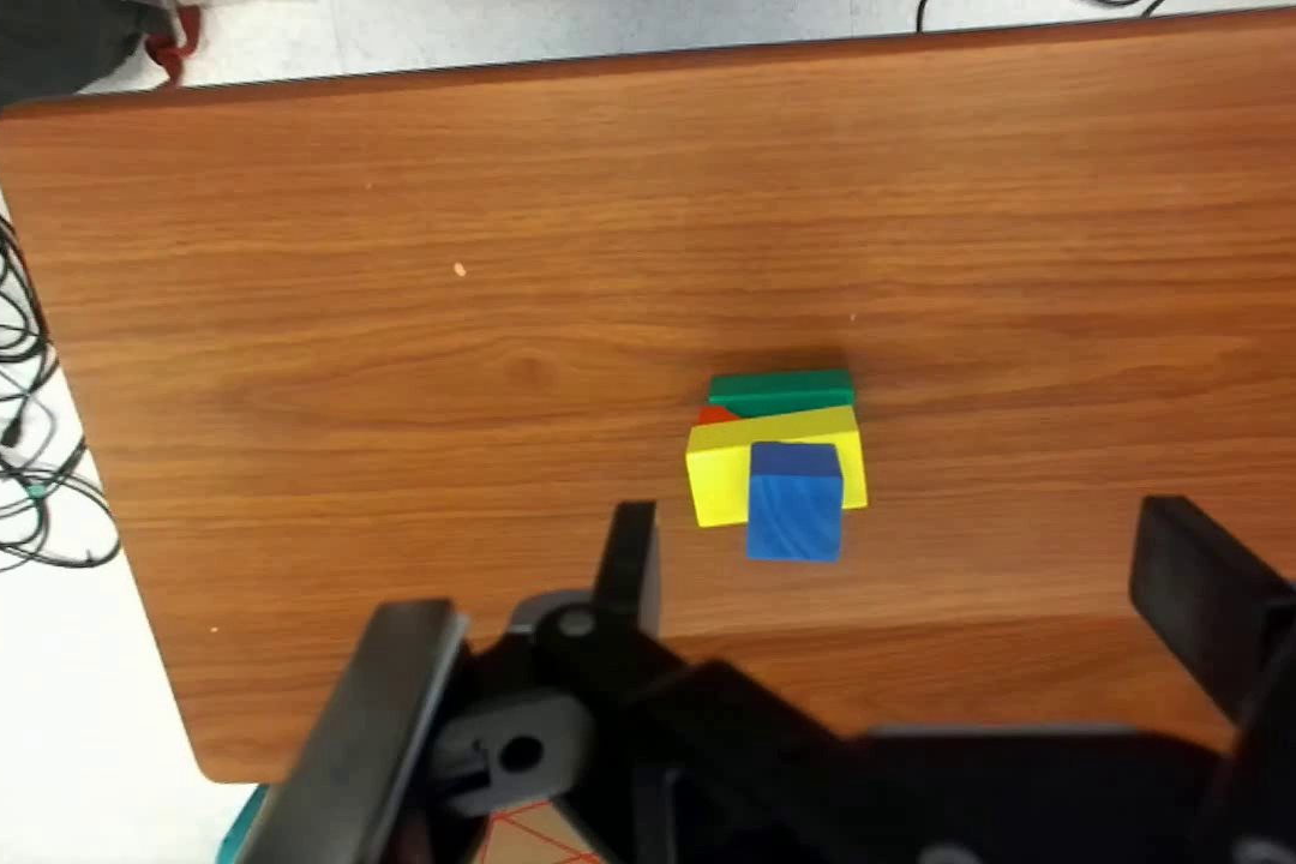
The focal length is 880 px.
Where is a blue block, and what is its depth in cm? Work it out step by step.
Pixel: (797, 475)
Opposite edges: (793, 560), (797, 443)
Span in the image = √((797 - 793)² + (560 - 443)²) = 117 px
True span ≈ 3.8 cm
Distance from the camera = focal length · true span / span in the image = 880 · 3.8 / 117 = 28.6 cm
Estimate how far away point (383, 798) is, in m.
0.083
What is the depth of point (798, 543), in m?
0.268
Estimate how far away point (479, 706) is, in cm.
10.9
